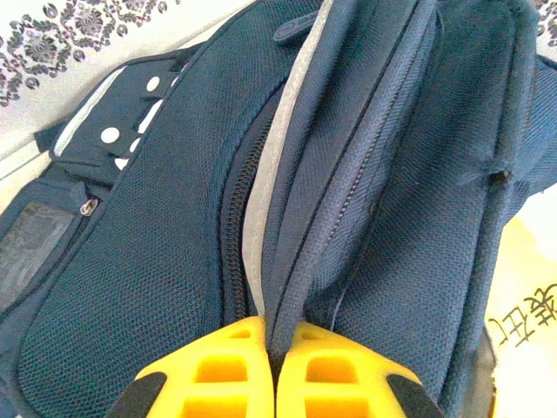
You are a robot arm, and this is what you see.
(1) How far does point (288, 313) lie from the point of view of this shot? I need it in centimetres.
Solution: approximately 7.6 cm
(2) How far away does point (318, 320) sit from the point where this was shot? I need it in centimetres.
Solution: approximately 9.1 cm
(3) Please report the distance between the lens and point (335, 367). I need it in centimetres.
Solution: approximately 7.3 cm
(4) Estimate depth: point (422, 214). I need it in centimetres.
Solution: approximately 9.6 cm
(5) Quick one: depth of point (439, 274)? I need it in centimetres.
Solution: approximately 8.7 cm
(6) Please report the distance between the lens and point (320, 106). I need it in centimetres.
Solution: approximately 10.0 cm
